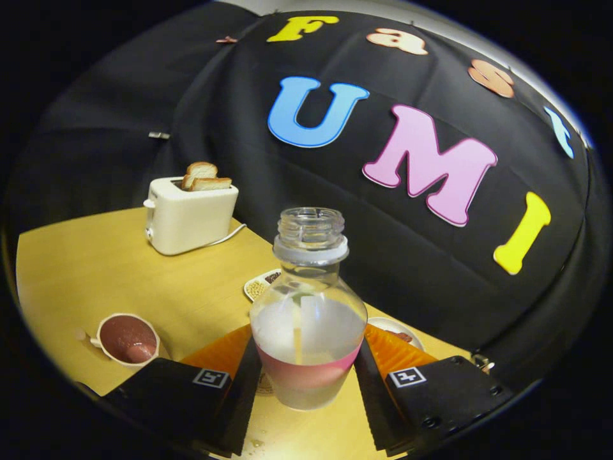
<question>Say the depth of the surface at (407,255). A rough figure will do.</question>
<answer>~57 centimeters</answer>
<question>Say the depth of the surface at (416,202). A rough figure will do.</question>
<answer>~53 centimeters</answer>
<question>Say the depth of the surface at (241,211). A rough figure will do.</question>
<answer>~75 centimeters</answer>
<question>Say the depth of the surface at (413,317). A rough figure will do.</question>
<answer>~59 centimeters</answer>
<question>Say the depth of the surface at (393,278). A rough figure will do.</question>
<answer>~60 centimeters</answer>
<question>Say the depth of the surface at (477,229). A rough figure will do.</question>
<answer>~48 centimeters</answer>
